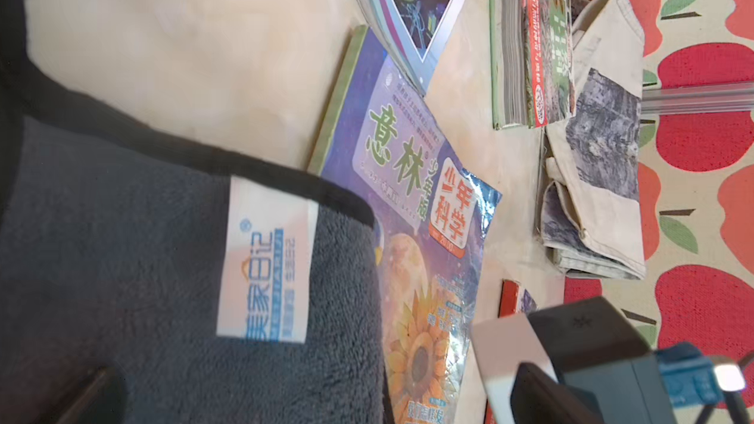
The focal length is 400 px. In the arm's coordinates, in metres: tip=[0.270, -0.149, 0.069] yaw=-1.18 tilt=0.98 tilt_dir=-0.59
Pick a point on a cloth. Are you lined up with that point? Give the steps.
Cloth: pixel (156, 360)
Where the gripper would land if lowered straight down: (231, 341)
Offset right in the image ~ -0.019 m
Offset up in the image ~ -0.001 m
Image right, in the arm's axes = (cos(yaw), sin(yaw)) = (cos(-1.18), sin(-1.18)) = (0.381, -0.925)
Image up, in the arm's axes = (-sin(yaw), cos(yaw)) = (0.925, 0.381)
Move = offset right * image right + offset up * image up = -0.019 * (0.381, -0.925) + (-0.001) * (0.925, 0.381) = (-0.008, 0.017) m
New position = tip + move = (0.270, -0.149) + (-0.008, 0.017) = (0.262, -0.132) m
Distance to move = sqrt((-0.008)**2 + 0.017**2) = 0.019 m
Lined up (within 0.02 m)? 0.019 < 0.02, so yes
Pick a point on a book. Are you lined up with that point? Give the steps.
Book: pixel (409, 187)
Where the gripper would land if lowered straight down: (231, 341)
Offset right in the image ~ 0.138 m
Offset up in the image ~ 0.034 m
Image right, in the arm's axes = (cos(yaw), sin(yaw)) = (cos(-1.18), sin(-1.18)) = (0.381, -0.925)
Image up, in the arm's axes = (-sin(yaw), cos(yaw)) = (0.925, 0.381)
Move = offset right * image right + offset up * image up = 0.138 * (0.381, -0.925) + 0.034 * (0.925, 0.381) = (0.084, -0.115) m
New position = tip + move = (0.270, -0.149) + (0.084, -0.115) = (0.354, -0.264) m
Distance to move = sqrt(0.084**2 + (-0.115)**2) = 0.142 m
Lined up (within 0.02 m)? 0.142 >= 0.02, so no
